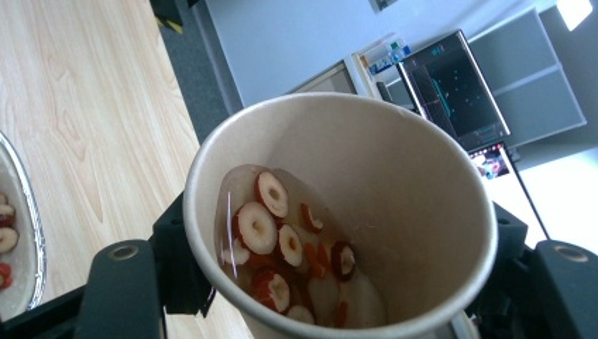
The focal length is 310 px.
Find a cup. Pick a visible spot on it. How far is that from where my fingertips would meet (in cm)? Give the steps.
Where the fingertips would meet: at (322, 187), depth ≈ 11.2 cm
Cup: at (389, 171), depth ≈ 10.6 cm
Ahead = object depth - fingertip depth = 10.6 - 11.2 = -0.6 cm
Right of the fingertips ≈ 2.3 cm
Down from the fingertips ≈ -0.6 cm
Total distance = √(ahead² + right² + down²) = √((-0.6)² + 2.3² + (-0.6)²) = 2.5 cm
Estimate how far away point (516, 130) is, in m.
1.770
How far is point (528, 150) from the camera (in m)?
1.866
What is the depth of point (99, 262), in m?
0.061
